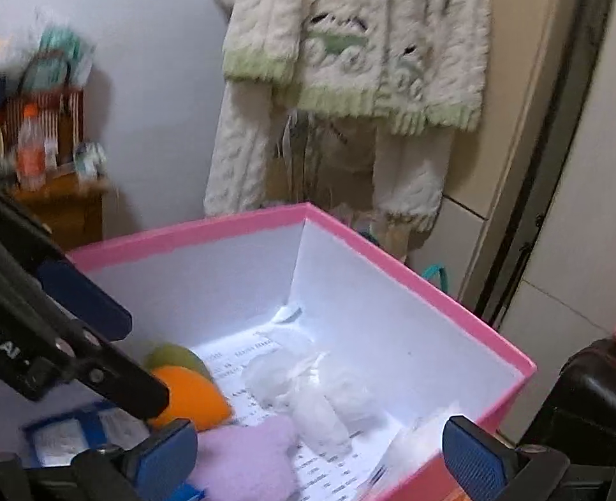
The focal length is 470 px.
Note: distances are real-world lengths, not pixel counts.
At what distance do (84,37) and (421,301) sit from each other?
1.151 m

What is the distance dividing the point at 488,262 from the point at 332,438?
0.990 m

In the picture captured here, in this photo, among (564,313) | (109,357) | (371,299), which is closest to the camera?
(109,357)

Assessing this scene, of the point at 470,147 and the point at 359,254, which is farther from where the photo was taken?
the point at 470,147

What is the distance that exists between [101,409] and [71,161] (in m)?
0.922

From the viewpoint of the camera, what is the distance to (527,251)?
3.038ft

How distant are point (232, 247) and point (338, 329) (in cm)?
10.2

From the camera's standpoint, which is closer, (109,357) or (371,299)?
(109,357)

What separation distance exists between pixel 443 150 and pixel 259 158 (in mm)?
458

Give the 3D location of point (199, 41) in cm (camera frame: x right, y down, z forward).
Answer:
(-31.9, -63.1, 130.2)

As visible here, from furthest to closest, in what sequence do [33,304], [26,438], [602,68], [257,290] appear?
[602,68]
[257,290]
[26,438]
[33,304]

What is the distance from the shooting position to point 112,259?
0.867ft

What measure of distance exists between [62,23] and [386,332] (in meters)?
1.170

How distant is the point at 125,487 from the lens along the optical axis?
0.243 ft

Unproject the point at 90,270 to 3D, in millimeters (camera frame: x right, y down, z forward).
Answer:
(-126, 9, 257)

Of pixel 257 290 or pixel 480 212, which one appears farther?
pixel 480 212

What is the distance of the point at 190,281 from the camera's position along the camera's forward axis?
314 mm

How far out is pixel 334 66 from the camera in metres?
0.821

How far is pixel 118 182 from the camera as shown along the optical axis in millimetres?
1372

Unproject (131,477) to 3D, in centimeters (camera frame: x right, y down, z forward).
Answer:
(-3.8, 4.7, 8.8)

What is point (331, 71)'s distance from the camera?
823 millimetres

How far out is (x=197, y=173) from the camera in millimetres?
1509

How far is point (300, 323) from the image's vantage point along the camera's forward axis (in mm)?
388
